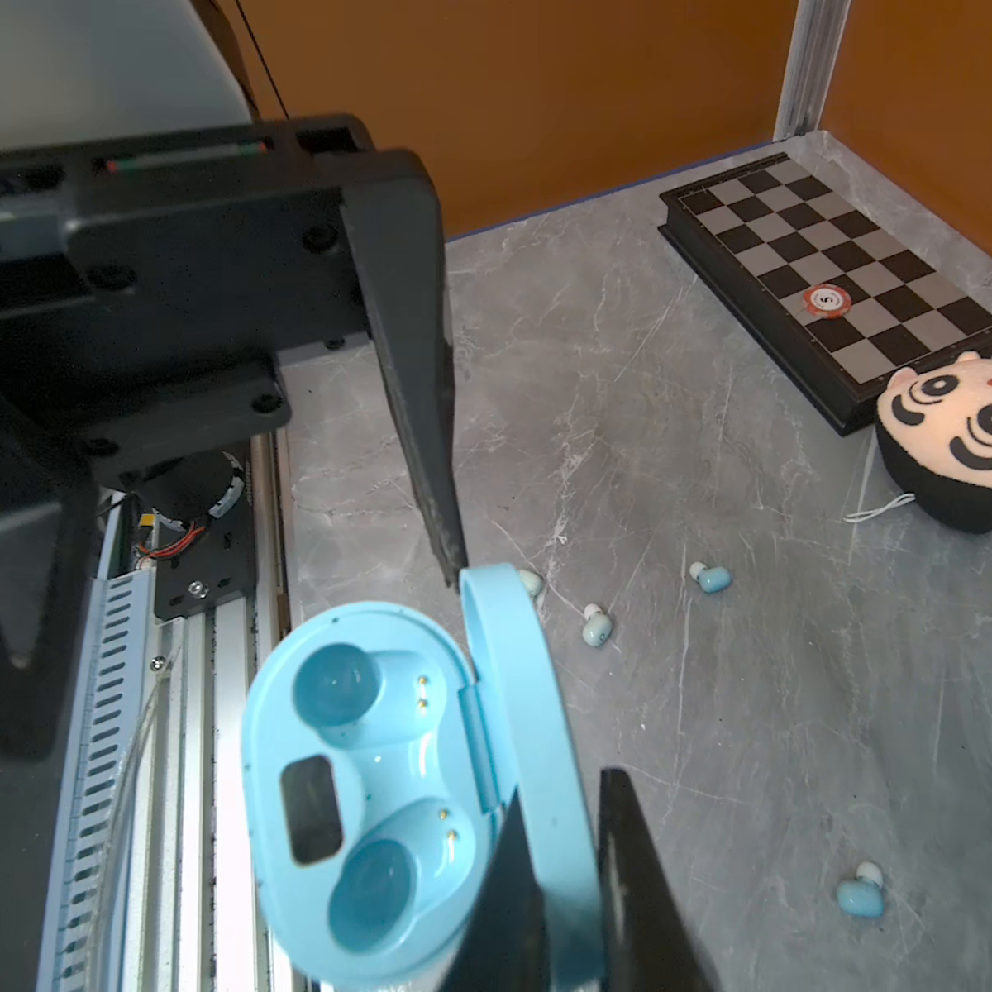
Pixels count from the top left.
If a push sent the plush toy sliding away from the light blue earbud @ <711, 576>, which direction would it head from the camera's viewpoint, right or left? right
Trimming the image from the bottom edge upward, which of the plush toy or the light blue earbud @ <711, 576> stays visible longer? the plush toy
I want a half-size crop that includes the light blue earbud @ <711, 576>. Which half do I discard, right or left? left
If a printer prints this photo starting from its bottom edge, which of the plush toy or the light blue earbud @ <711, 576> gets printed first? the light blue earbud
